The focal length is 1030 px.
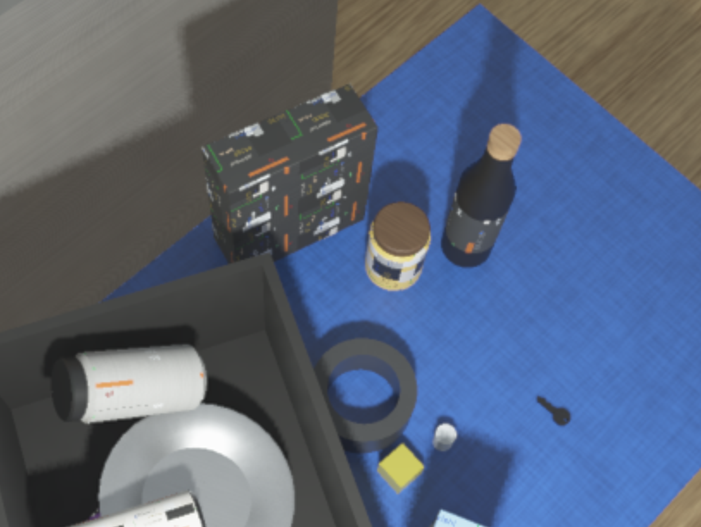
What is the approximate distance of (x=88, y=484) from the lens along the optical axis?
1.054 metres

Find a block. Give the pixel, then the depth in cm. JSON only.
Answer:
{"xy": [400, 469], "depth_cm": 105.0}

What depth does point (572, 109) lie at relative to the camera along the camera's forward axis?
129.2 cm

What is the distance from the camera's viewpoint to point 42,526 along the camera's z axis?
1034 mm

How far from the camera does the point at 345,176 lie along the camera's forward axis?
1.085 meters

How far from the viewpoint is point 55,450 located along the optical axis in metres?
1.068

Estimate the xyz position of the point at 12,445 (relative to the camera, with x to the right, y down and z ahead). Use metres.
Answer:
(-0.333, 0.180, 1.023)

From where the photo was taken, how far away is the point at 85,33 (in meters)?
1.239

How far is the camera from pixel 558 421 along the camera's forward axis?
3.651 feet

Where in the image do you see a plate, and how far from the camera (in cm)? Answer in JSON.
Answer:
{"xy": [223, 483], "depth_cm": 99.9}

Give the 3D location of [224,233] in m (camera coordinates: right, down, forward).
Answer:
(-0.133, -0.032, 1.105)

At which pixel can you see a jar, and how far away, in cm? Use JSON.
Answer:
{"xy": [397, 245], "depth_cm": 108.4}

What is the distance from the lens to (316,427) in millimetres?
964
